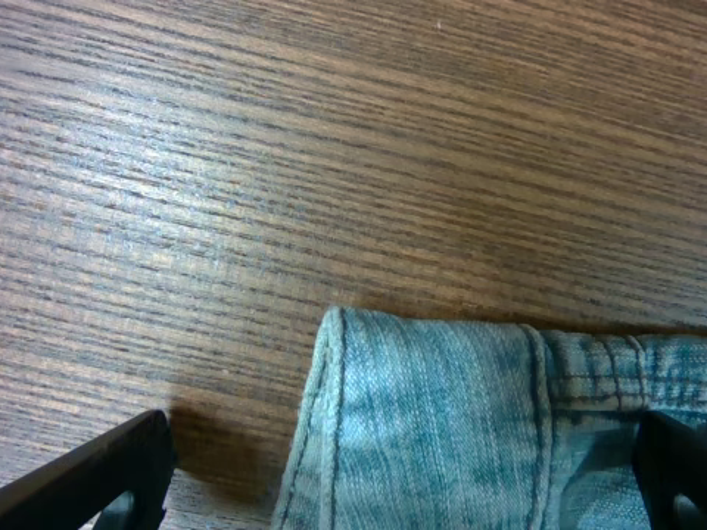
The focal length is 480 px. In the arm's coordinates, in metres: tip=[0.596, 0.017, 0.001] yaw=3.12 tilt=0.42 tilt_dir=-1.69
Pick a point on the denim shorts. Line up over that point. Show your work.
Denim shorts: pixel (470, 417)
Where the gripper would land: (402, 435)
Offset right in the image ≈ 0.014 m
Offset up in the image ≈ 0.003 m
Image right, in the arm's axes = (cos(yaw), sin(yaw)) = (cos(3.12), sin(3.12)) = (-1.000, 0.022)
Image up, in the arm's axes = (-sin(yaw), cos(yaw)) = (-0.022, -1.000)
Move = offset right × image right + offset up × image up = 0.014 × (-1.000, 0.022) + 0.003 × (-0.022, -1.000) = (-0.014, -0.003) m
Goal = tip + move = (0.596, 0.017) + (-0.014, -0.003) = (0.582, 0.014) m
Length of the move = √((-0.014)² + (-0.003)²) = 0.014 m
Lined up before the move (within 0.02 m)? 0.014 < 0.02, so yes
